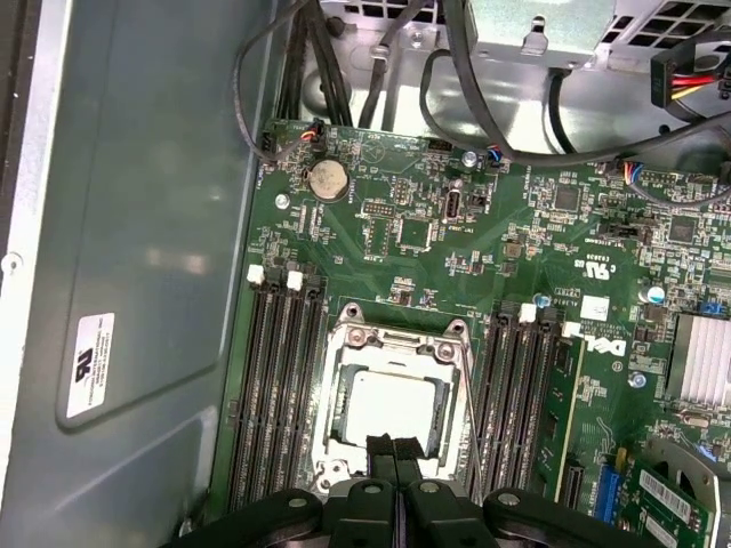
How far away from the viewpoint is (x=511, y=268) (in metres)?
0.231

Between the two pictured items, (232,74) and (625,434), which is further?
(625,434)

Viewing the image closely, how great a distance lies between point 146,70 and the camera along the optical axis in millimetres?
142

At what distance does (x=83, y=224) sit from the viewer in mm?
125

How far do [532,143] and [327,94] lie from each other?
116 millimetres

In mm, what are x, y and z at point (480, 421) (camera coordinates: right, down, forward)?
(59, 73, 233)

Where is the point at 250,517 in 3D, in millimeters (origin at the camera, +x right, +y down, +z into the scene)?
(-25, 51, 96)

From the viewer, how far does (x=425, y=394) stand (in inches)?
9.01

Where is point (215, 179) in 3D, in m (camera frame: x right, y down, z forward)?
(-0.068, -0.045, 0.203)

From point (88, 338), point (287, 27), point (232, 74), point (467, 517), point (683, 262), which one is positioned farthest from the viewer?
point (287, 27)

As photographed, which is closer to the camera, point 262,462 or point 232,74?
point 232,74

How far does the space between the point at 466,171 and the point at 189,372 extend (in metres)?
0.168

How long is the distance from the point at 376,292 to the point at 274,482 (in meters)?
0.116

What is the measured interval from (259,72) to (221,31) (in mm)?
46

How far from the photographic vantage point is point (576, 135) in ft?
0.794

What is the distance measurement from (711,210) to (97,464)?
11.38 inches

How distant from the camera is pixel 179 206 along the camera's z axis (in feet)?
0.578

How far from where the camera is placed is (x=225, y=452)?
9.66 inches

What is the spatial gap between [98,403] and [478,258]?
0.177 metres

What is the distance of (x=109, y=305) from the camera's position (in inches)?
5.59

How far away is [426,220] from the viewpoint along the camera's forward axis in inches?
9.31

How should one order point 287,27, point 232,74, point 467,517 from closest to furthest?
1. point 467,517
2. point 232,74
3. point 287,27

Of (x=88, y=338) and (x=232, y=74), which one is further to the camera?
(x=232, y=74)
